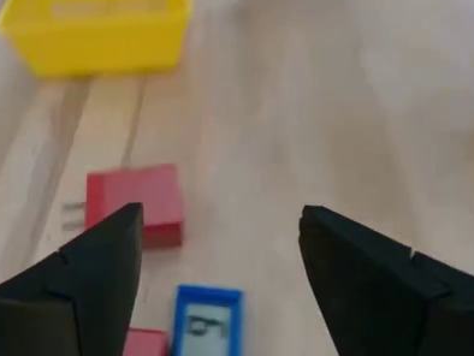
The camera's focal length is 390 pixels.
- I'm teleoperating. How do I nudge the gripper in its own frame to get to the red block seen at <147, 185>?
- Left 32 millimeters, down 44 millimeters, forward 112 millimeters
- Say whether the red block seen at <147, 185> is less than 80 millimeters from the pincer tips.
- No
